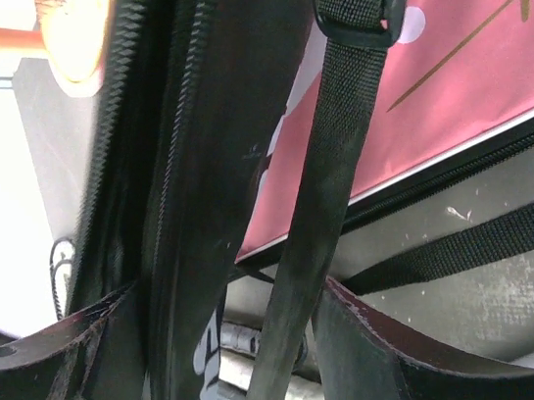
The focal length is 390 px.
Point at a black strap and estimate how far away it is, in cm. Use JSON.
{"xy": [525, 228], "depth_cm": 16.9}
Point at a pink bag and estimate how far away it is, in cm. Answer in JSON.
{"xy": [471, 66], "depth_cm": 16.4}
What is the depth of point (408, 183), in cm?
19.7
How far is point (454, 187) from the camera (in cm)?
18.9
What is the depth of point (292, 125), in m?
0.245
